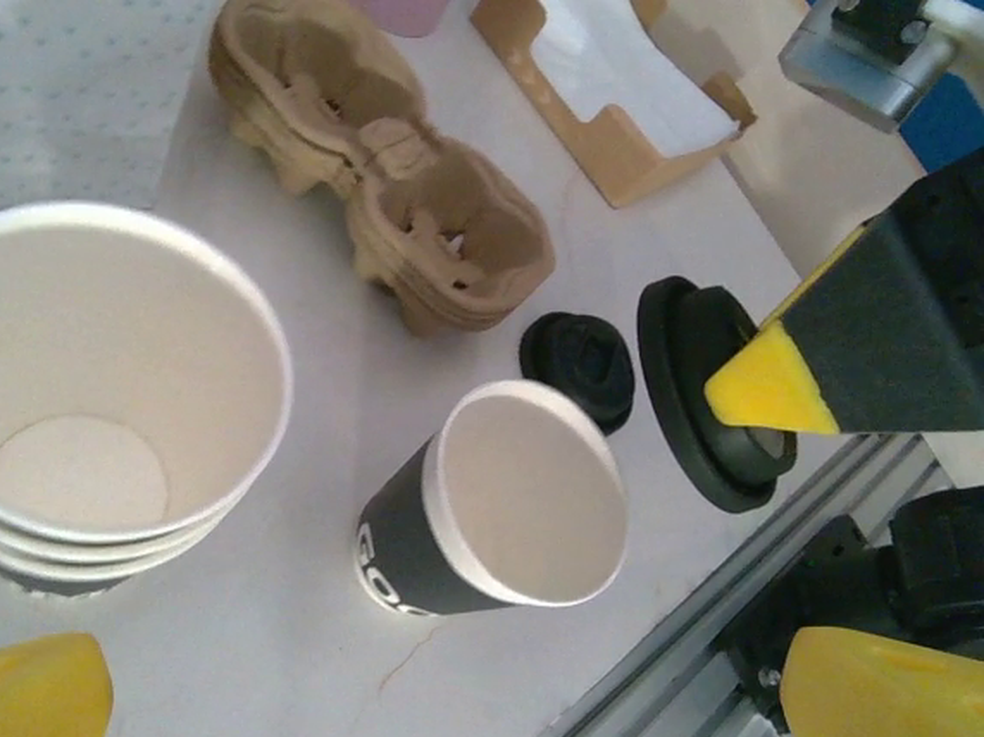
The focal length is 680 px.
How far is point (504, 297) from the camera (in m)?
0.352
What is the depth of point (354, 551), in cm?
32.0
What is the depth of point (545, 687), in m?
0.344
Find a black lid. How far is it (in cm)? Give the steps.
Location: (576, 353)
Opposite edges: (532, 325), (633, 397)
Size in the image = sqrt((633 - 532)^2 + (397 - 325)^2) = 124 px
Physical size ≈ 8.1 cm
Distance = focal length * physical size / size in the image = 680 * 8.1 / 124 = 44.4 cm
